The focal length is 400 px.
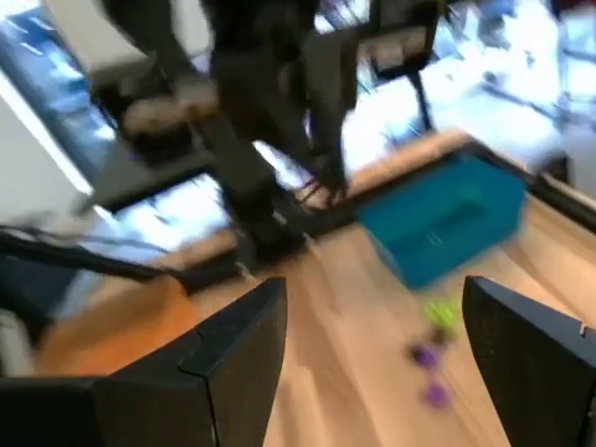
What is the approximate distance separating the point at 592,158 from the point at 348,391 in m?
2.12

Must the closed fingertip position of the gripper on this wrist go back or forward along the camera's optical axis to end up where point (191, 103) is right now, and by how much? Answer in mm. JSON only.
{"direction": "forward", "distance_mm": 113}

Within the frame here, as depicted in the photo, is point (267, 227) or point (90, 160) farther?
point (90, 160)

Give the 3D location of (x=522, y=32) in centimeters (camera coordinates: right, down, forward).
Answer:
(178.6, -152.4, 301.4)

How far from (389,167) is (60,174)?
3193 millimetres

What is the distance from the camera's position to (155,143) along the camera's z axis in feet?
0.77

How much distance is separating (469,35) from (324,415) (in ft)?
11.58

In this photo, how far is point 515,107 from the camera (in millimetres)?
2591

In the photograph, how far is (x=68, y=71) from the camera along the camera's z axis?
320.2 cm

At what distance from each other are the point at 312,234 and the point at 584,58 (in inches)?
129.04

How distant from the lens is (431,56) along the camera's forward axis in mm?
234

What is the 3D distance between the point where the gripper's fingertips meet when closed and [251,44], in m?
0.16

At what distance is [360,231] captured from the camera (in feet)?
2.03

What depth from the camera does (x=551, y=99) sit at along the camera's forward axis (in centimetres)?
244.5

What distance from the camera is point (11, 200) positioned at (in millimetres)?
3166

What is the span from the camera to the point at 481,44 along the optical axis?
315.8 cm

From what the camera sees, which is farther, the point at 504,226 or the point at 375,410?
the point at 504,226

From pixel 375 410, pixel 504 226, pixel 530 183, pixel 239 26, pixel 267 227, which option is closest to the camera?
pixel 239 26

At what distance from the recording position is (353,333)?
462 millimetres

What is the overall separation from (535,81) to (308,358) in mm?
3096

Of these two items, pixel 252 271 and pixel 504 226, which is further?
pixel 252 271

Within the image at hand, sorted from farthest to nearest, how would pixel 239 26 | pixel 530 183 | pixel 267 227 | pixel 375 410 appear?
pixel 267 227 > pixel 530 183 > pixel 375 410 > pixel 239 26

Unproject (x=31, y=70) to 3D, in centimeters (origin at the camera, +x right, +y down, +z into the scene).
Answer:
(-190.8, -110.7, 311.5)

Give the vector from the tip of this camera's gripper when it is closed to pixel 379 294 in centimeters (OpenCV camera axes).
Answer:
(7.9, 7.1, 38.7)

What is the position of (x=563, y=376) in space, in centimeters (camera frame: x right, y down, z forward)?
(4.3, 2.5, 6.1)

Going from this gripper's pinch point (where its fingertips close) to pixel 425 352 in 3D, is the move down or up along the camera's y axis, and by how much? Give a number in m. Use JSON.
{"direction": "down", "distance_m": 0.114}

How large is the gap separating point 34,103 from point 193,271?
10.528 feet
